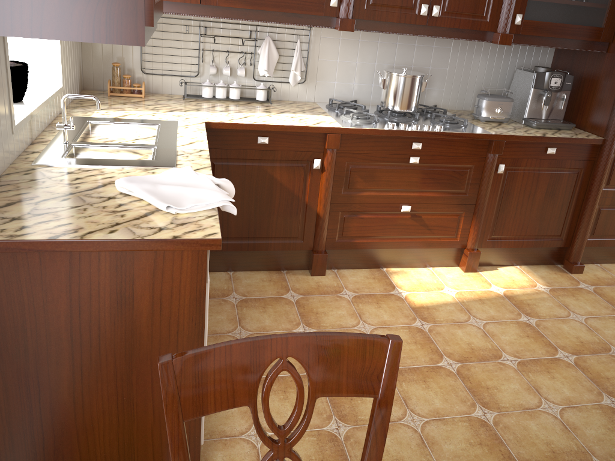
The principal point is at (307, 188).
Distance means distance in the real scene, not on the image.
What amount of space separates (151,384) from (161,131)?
1.07 metres

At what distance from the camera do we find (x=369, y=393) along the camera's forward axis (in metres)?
0.77

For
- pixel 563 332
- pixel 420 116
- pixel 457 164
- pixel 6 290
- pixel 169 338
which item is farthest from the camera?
pixel 420 116

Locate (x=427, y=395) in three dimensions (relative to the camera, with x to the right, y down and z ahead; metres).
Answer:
(0.46, 0.79, 2.03)

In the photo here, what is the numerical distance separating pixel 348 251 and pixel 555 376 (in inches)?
45.0

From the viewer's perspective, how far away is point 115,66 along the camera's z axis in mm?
2706

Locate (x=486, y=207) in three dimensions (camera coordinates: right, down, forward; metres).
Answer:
(1.00, 0.11, 2.95)

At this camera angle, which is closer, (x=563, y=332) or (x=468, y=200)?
(x=563, y=332)

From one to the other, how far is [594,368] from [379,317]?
94cm

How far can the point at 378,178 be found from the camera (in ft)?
9.01

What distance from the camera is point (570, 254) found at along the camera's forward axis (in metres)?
3.15

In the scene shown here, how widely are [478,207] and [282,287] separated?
45.8 inches

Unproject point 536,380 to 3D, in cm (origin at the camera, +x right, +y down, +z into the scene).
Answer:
(94, 79, 218)

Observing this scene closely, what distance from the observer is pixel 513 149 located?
112 inches

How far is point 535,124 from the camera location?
2967 millimetres

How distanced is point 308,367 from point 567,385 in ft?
6.07

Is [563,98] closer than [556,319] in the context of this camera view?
No

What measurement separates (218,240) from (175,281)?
0.15 m

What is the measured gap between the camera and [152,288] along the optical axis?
1.31m

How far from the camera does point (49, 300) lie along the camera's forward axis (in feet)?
4.16

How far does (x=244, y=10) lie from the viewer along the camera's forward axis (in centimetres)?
245

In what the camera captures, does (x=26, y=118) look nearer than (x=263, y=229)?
Yes

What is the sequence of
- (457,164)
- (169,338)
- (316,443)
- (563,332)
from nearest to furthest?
(169,338), (316,443), (563,332), (457,164)
